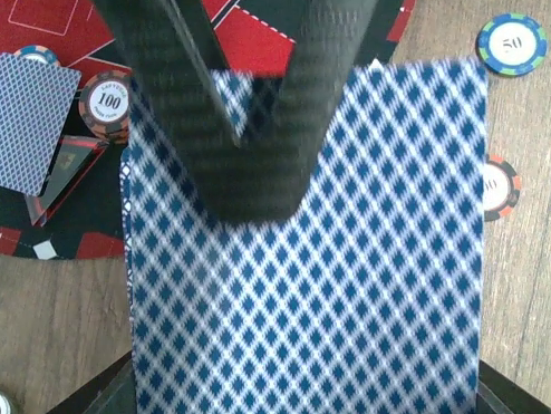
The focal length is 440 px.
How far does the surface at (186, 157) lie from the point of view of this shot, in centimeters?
7.3 cm
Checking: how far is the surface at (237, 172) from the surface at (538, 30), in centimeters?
26.9 cm
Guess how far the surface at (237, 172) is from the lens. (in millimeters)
73 mm
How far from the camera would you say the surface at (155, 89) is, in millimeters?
69 mm
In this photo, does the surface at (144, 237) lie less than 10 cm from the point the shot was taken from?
yes
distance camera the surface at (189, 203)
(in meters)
0.075 m
